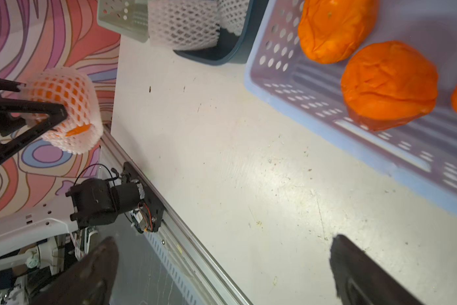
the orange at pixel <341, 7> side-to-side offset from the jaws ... right by 10 cm
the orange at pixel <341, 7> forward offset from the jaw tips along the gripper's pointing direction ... 15 cm
